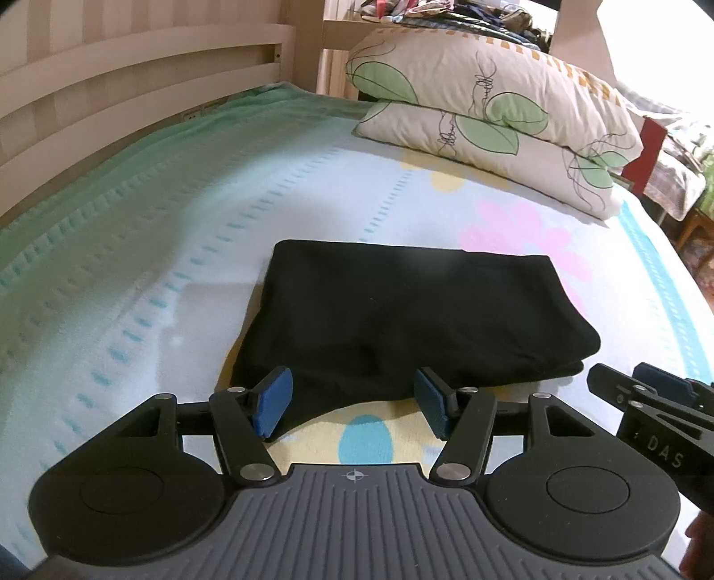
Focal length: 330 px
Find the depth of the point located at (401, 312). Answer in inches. 11.4 inches
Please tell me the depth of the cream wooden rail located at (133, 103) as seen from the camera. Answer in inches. 18.3 inches
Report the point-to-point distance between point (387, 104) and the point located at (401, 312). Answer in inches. 21.2 inches
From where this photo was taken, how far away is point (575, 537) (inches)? 1.4 inches
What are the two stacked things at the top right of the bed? pillows
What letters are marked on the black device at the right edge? DAS
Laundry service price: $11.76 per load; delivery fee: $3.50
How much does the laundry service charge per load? $11.76
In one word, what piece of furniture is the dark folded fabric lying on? bed
